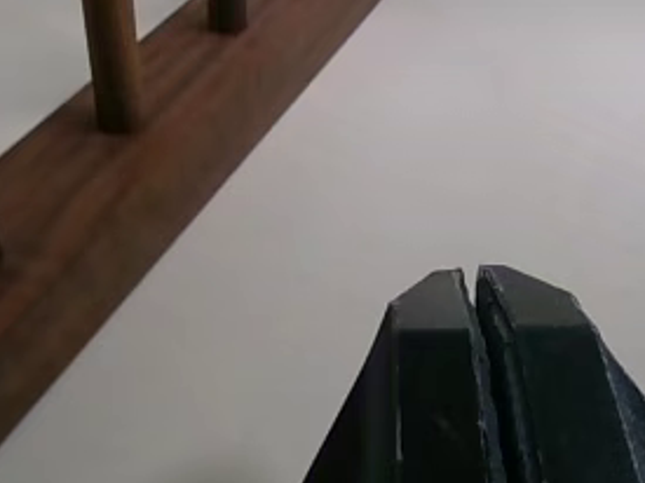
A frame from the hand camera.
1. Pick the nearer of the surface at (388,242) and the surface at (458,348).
The surface at (458,348).
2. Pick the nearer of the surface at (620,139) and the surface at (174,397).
The surface at (174,397).
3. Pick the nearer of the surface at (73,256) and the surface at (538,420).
The surface at (538,420).
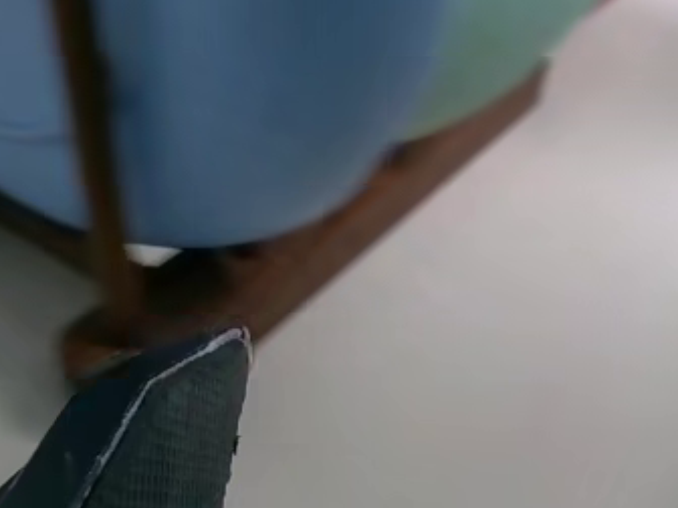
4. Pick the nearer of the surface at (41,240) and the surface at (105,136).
The surface at (105,136).
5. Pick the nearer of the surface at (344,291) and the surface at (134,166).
The surface at (134,166).
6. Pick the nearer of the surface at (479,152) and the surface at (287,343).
The surface at (287,343).
